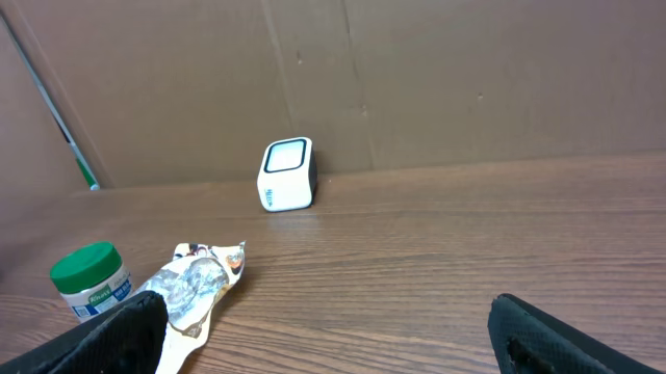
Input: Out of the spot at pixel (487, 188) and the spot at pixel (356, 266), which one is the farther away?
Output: The spot at pixel (487, 188) is farther.
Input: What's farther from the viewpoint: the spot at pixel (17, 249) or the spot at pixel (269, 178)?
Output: It's the spot at pixel (17, 249).
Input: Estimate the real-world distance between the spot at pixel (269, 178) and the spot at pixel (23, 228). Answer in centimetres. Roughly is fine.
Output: They're about 67 cm apart.
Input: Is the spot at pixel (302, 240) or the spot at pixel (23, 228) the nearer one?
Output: I'd say the spot at pixel (302, 240).
